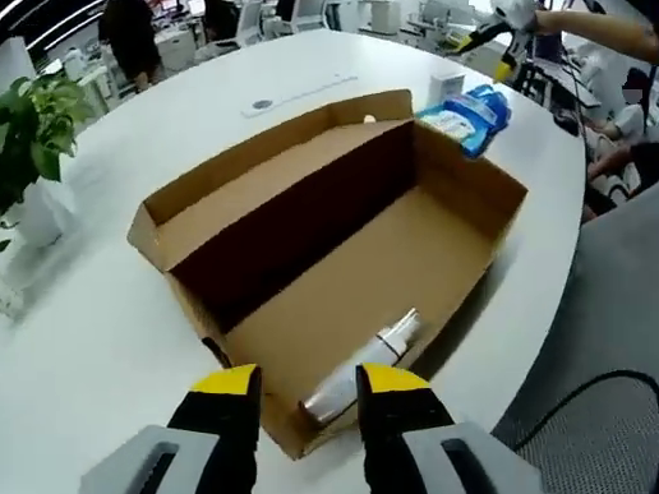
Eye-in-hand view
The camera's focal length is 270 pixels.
Question: In this picture, how far from the camera is pixel (215, 144)? Tell me briefly.
Answer: Close to 40.6 centimeters.

Question: How far off is pixel (316, 471) from whoever took this picture? Tell me briefly.
Answer: The camera is 16.7 centimeters from pixel (316, 471).

Question: What's the range from the camera to pixel (503, 198)? Tell me briefly.
Answer: The camera is 23.9 centimeters from pixel (503, 198).

Question: What is the depth value of pixel (474, 331)? Tell me briefly.
Answer: That's 23.2 centimeters.

Question: From the camera, how far is pixel (275, 180)? Tell me briefly.
Answer: 24.1 centimeters, roughly.

